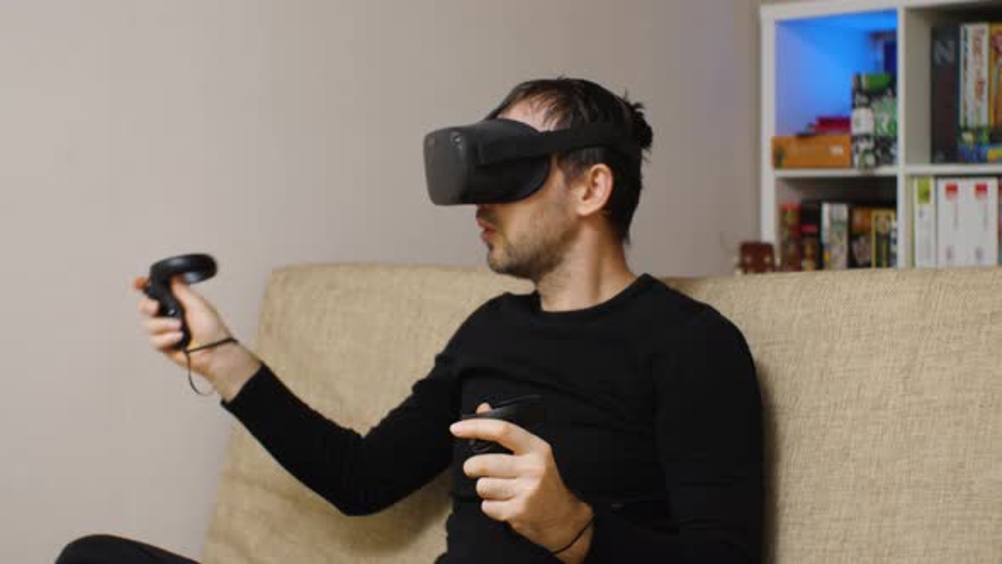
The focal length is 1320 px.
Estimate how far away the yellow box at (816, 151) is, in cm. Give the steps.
Edges: (771, 152), (851, 150)
Real size: about 18.3 cm
Apparent size = sqrt((851 - 771)^2 + (152 - 150)^2) = 80 px
Depth = focal length * real size / apparent size = 1320 * 18.3 / 80 = 301.9 cm
